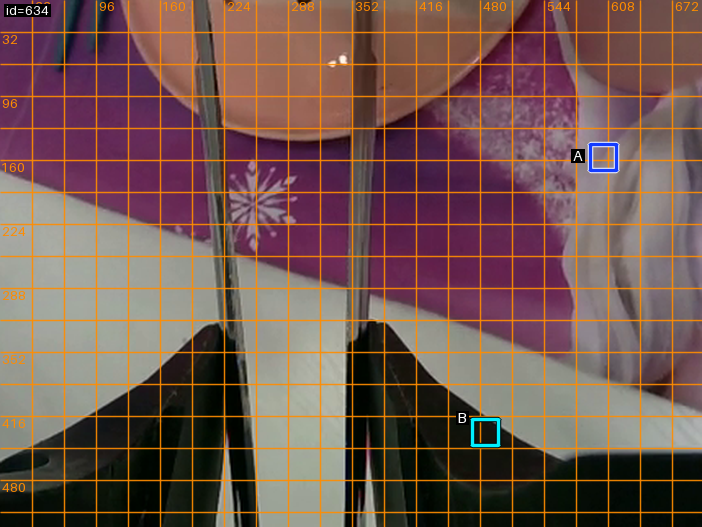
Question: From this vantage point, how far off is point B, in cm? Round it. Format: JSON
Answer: {"value_cm": 9}

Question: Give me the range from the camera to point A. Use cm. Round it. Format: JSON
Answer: {"value_cm": 25}

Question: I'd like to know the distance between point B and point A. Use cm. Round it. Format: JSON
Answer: {"value_cm": 19}

